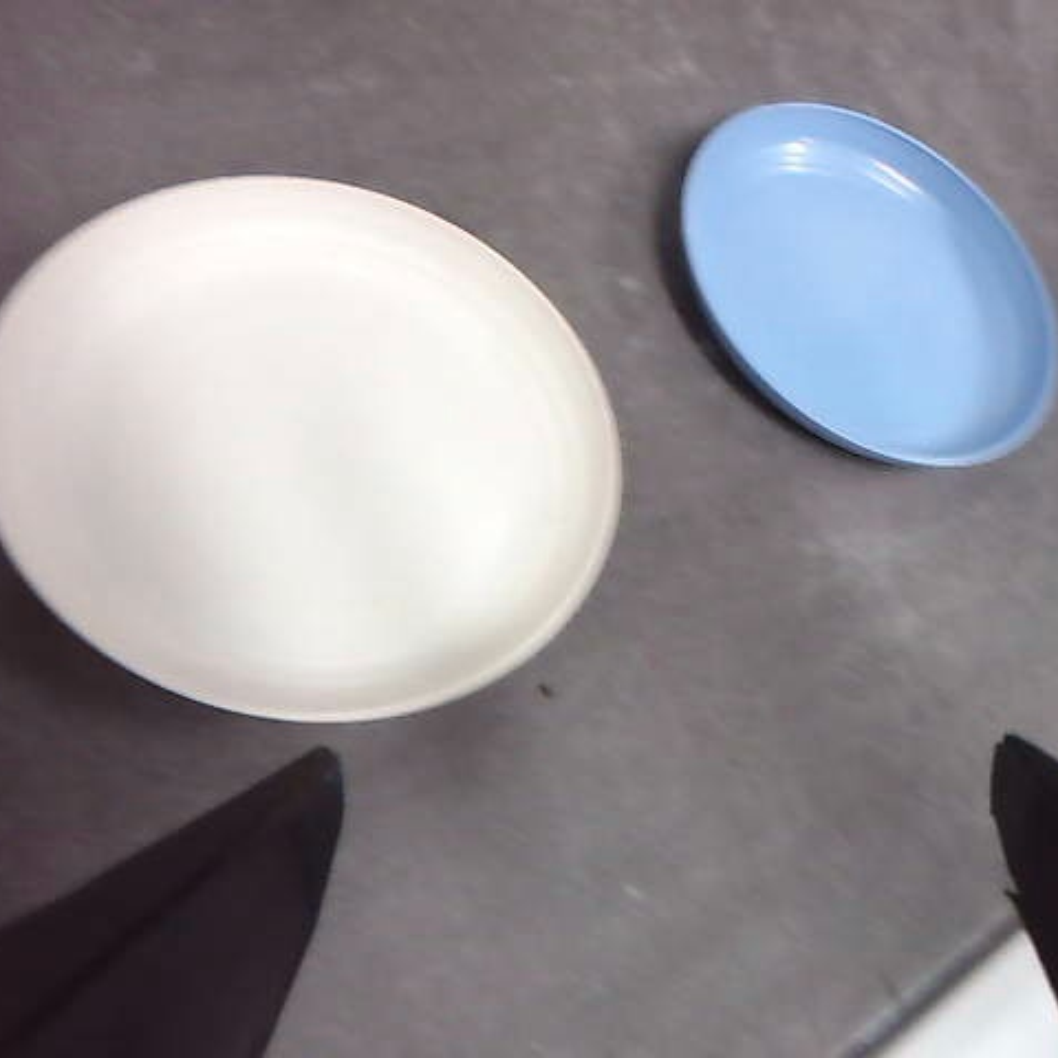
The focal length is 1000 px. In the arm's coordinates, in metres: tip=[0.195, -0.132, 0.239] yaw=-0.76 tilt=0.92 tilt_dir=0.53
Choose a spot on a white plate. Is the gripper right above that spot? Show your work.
White plate: at (294, 446)
Going straight down, the gripper lands at: (431, 971)
Gap right in the picture ≈ -0.068 m
Gap up in the picture ≈ 0.166 m
Picture right, in the arm's axes = (cos(yaw), sin(yaw)) = (cos(-0.76), sin(-0.76)) = (0.725, -0.689)
Picture up, in the arm's axes = (-sin(yaw), cos(yaw)) = (0.689, 0.725)
Move = gap right × picture right + gap up × picture up = -0.068 × (0.725, -0.689) + 0.166 × (0.689, 0.725) = (0.065, 0.167) m
Target = tip + move = (0.195, -0.132) + (0.065, 0.167) = (0.260, 0.035) m
Distance to move = √(0.065² + 0.167²) = 0.179 m
Lined up (within 0.02 m)? 0.179 ≥ 0.02, so no
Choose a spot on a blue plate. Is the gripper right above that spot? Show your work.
Blue plate: at (871, 292)
Going straight down, the gripper lands at: (431, 971)
Gap right in the picture ≈ 0.178 m
Gap up in the picture ≈ 0.312 m
Picture right, in the arm's axes = (cos(yaw), sin(yaw)) = (cos(-0.76), sin(-0.76)) = (0.725, -0.689)
Picture up, in the arm's axes = (-sin(yaw), cos(yaw)) = (0.689, 0.725)
Move = gap right × picture right + gap up × picture up = 0.178 × (0.725, -0.689) + 0.312 × (0.689, 0.725) = (0.344, 0.104) m
Target = tip + move = (0.195, -0.132) + (0.344, 0.104) = (0.539, -0.028) m
Distance to move = √(0.344² + 0.104²) = 0.359 m
Lined up (within 0.02 m)? 0.359 ≥ 0.02, so no
